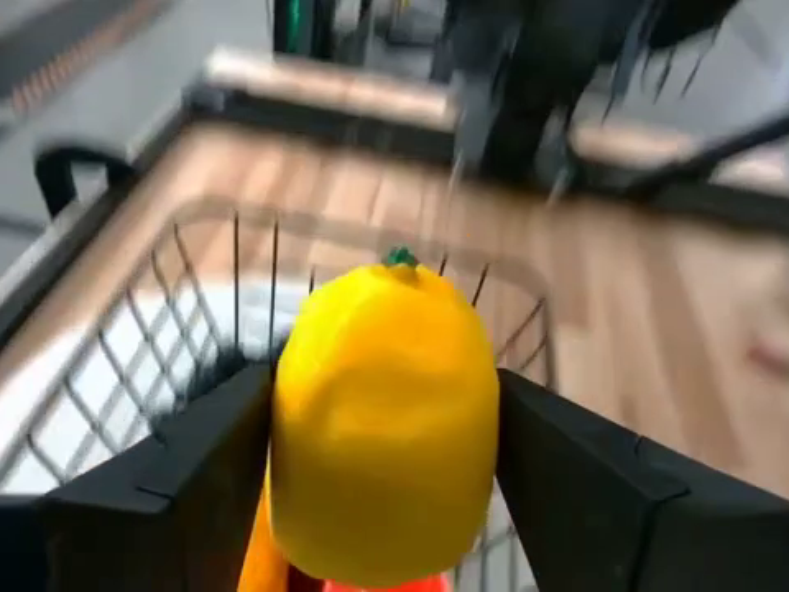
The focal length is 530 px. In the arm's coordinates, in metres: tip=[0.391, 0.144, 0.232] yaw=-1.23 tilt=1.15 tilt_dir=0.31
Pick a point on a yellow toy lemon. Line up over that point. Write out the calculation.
Yellow toy lemon: at (385, 438)
Where the gripper would land: (387, 393)
Gap right in the image ≈ -0.003 m
Gap up in the image ≈ -0.021 m
Image right, in the arm's axes = (cos(yaw), sin(yaw)) = (cos(-1.23), sin(-1.23)) = (0.334, -0.942)
Image up, in the arm's axes = (-sin(yaw), cos(yaw)) = (0.942, 0.334)
Move = gap right × image right + gap up × image up = -0.003 × (0.334, -0.942) + (-0.021) × (0.942, 0.334) = (-0.021, -0.004) m
Target = tip + move = (0.391, 0.144) + (-0.021, -0.004) = (0.370, 0.140) m
Distance to move = √((-0.021)² + (-0.004)²) = 0.021 m
Lined up already (within 0.02 m)? 0.021 ≥ 0.02, so no
